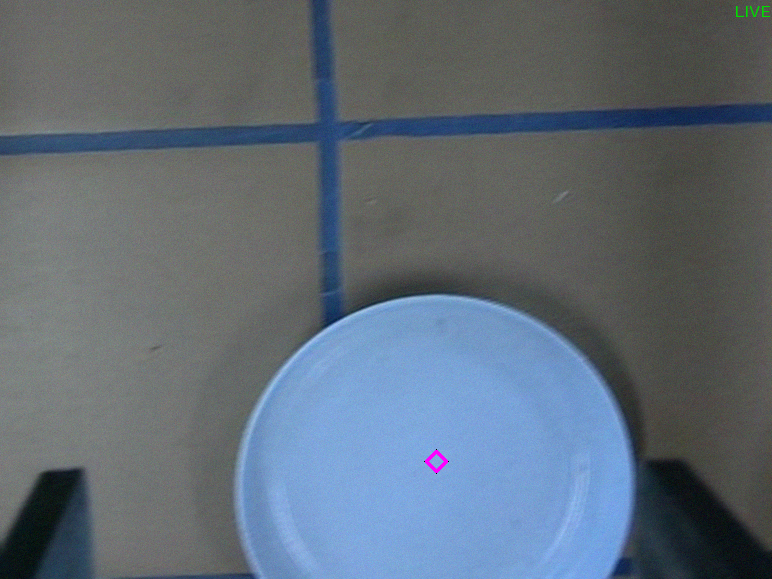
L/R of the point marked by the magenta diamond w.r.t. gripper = right
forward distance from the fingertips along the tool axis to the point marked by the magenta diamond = 30.2 centimeters
